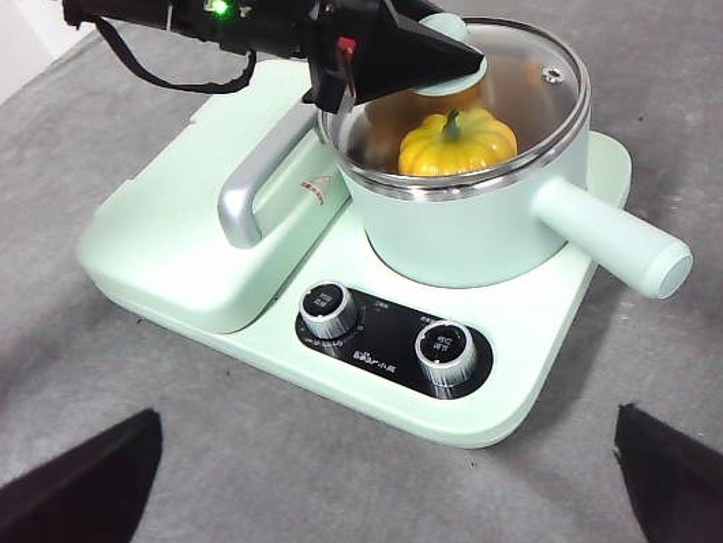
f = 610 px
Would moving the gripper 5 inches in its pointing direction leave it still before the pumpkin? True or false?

true

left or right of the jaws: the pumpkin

right

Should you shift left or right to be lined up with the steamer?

right

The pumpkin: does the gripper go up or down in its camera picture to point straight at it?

up

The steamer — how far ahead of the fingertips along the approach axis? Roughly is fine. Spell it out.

nine inches

